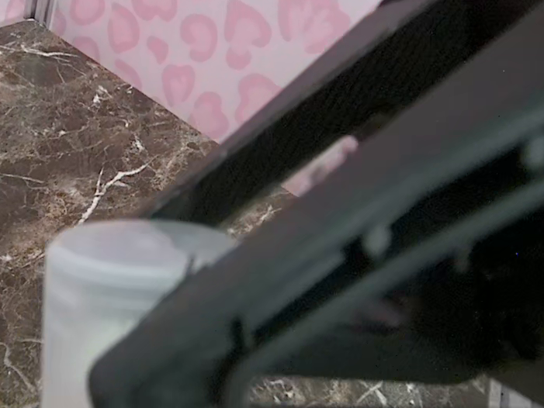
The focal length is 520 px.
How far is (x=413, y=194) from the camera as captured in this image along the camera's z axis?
0.056 m

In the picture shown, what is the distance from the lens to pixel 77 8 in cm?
75.3

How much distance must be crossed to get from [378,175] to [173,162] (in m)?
0.581

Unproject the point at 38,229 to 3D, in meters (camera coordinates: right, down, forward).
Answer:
(-0.214, 0.022, 0.445)

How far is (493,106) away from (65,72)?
67.8 cm

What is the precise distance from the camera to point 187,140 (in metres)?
0.669

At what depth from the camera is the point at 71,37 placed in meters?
0.773

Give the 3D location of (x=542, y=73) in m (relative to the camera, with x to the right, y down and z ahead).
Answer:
(0.023, -0.011, 0.059)

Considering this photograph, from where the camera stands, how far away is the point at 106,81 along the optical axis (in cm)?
68.4

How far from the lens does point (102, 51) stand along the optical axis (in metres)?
0.769

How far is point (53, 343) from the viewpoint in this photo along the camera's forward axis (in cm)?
6.1

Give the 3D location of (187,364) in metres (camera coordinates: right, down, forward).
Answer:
(-0.009, 0.016, 0.053)

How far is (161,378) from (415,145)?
0.034m

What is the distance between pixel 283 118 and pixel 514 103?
0.037 meters

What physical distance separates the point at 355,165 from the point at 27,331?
0.378 metres

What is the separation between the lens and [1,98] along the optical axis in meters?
0.553

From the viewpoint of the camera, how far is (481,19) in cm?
10.2
